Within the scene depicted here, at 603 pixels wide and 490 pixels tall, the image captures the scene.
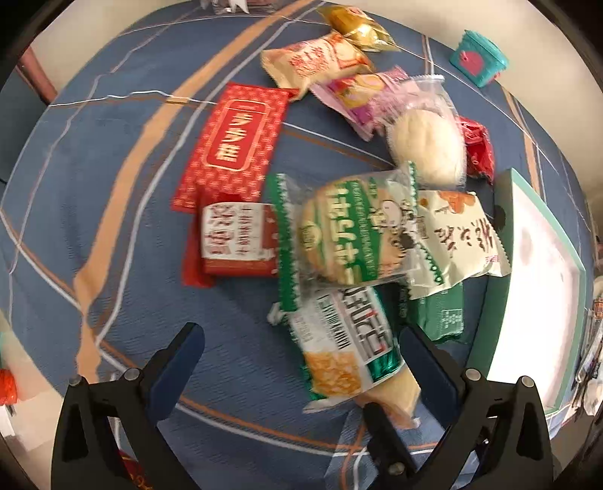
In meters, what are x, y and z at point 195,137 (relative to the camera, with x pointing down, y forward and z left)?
(-0.094, 0.149, 0.082)

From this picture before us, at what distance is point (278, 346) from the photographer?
13.1 centimetres

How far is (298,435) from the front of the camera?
0.394 feet

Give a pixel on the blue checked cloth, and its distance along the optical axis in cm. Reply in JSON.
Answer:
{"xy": [112, 234], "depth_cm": 13.1}

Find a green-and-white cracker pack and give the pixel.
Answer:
(339, 350)

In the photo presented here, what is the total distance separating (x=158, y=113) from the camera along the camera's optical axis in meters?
0.150

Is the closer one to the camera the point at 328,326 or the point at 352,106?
the point at 328,326

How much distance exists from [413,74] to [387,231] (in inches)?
9.59

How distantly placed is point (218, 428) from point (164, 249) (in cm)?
12.5

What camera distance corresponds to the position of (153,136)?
0.146m

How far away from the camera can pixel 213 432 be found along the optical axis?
114 millimetres

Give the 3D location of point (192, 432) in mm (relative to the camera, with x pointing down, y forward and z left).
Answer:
(119, 112, 74)

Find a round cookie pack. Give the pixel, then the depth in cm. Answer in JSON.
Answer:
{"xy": [347, 234], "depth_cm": 9.6}

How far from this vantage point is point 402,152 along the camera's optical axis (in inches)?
5.02

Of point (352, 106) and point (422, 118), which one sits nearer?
point (422, 118)

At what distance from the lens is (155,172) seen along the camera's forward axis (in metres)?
0.141

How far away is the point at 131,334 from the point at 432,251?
196 mm

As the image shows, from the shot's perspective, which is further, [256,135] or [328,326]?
[256,135]

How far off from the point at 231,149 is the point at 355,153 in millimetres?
90

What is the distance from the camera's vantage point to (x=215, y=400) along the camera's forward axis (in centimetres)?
12.0
